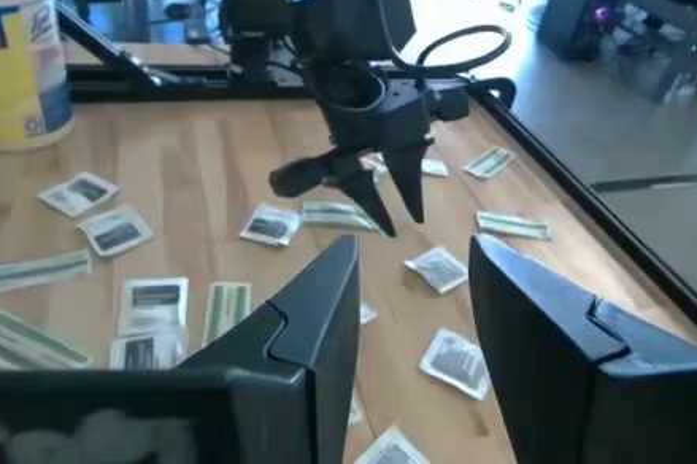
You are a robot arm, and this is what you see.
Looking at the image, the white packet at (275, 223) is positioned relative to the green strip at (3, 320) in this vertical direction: up.
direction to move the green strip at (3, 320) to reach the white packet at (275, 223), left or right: right
